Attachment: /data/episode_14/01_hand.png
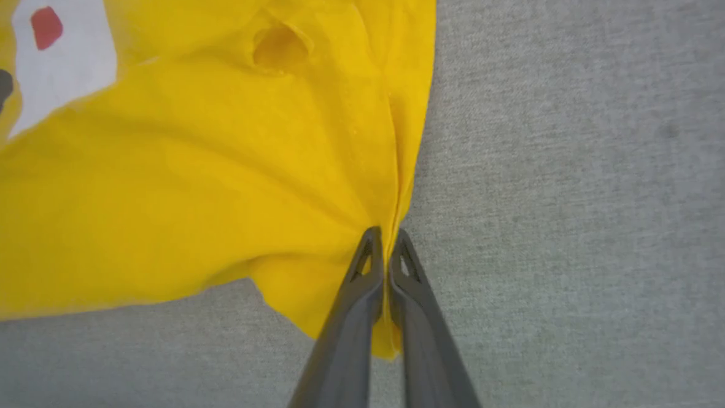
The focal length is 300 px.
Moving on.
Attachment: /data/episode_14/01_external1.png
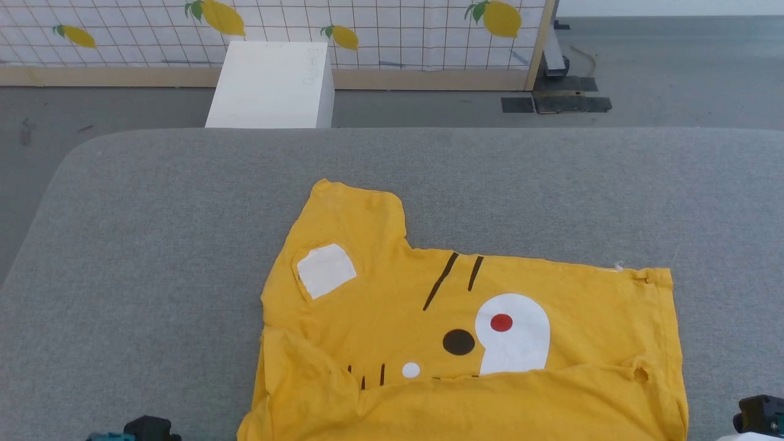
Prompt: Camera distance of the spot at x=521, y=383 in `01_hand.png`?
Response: roughly 11.2 cm

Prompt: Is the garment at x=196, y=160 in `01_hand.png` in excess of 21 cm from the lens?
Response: no

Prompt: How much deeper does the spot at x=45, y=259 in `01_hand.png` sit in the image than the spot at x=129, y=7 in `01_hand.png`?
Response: roughly 2.3 cm

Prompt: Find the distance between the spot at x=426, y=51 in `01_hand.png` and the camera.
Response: roughly 10.0 cm

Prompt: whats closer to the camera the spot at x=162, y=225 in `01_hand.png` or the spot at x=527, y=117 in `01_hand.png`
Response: the spot at x=527, y=117 in `01_hand.png`

